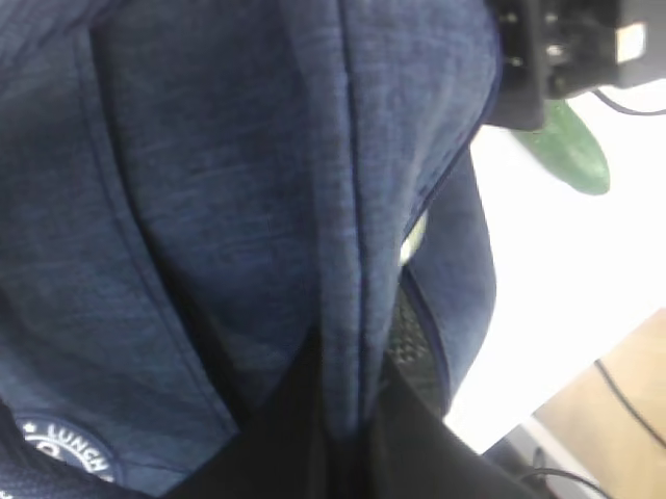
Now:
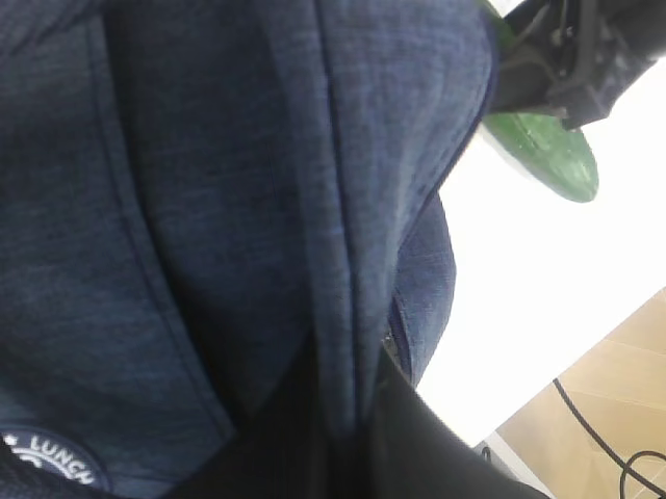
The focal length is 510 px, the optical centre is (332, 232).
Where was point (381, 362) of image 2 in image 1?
on the gripper
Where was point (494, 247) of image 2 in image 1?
[540, 226]
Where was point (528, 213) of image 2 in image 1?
[572, 192]
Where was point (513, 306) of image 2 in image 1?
[562, 281]
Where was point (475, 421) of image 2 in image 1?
[530, 392]
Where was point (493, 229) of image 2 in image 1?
[538, 208]
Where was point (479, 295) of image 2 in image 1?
[527, 272]
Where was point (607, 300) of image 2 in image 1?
[661, 274]
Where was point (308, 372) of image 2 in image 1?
on the gripper
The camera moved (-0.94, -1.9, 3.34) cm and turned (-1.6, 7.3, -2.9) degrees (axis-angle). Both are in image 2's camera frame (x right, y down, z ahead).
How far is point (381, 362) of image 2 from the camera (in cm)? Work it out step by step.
Same point in image 1: it moves with the camera, so can't triangulate
Estimated depth ≈ 9.9 cm
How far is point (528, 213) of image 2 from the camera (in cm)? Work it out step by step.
Same point in image 1: (572, 192)
Lens distortion: small
With the camera's turn undone = (572, 192) rotated by (1.6, -7.3, 2.9) degrees = (499, 190)
Disparity in x = 499 − 528 = -29 px
Pixels from centre = 499 − 332 = 167 px
Depth = (focal length × move right − pixels from centre × move ahead) / disparity = (510 × (-0.94) − 167 × 3.34) / (-29) = (-479.4 − 557.78) / (-29) = -1037.18 / (-29) = 35.8 cm
